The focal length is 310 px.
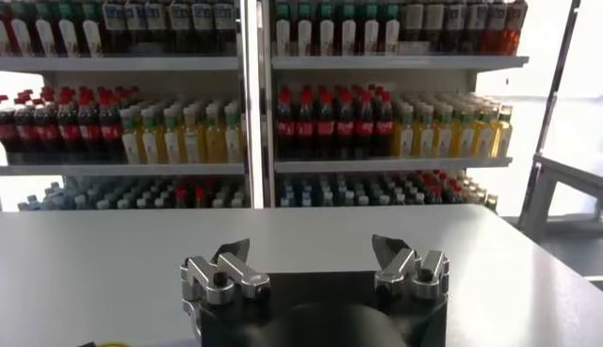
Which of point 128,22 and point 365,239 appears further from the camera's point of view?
point 128,22

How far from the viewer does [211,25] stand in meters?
1.030

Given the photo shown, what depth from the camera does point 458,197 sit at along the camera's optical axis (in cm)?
116.2

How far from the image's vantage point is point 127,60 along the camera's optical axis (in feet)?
3.313

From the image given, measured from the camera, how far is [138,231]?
525mm

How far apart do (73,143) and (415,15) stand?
1.273 m

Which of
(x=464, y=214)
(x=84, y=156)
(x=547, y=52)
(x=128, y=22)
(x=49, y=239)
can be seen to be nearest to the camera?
(x=49, y=239)

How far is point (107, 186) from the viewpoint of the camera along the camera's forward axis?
1300 mm

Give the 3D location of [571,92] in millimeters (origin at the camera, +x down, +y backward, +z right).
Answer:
(-463, -1728, 1506)

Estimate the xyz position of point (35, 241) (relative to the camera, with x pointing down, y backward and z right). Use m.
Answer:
(0.108, -0.493, -0.434)

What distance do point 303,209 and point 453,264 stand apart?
0.278 metres

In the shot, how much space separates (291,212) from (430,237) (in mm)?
249

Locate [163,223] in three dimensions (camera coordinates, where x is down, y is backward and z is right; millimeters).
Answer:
(88, -550, -253)

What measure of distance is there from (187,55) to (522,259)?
1068 millimetres

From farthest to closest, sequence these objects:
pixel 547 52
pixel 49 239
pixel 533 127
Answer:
1. pixel 533 127
2. pixel 547 52
3. pixel 49 239

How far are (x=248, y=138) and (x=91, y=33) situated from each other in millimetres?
626

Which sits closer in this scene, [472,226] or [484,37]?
[472,226]

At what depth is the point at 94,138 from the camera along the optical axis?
1088 mm

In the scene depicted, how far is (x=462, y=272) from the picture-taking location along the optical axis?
1.396 ft

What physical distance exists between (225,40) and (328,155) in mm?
534

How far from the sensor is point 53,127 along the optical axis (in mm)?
1070

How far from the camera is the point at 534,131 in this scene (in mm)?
1707
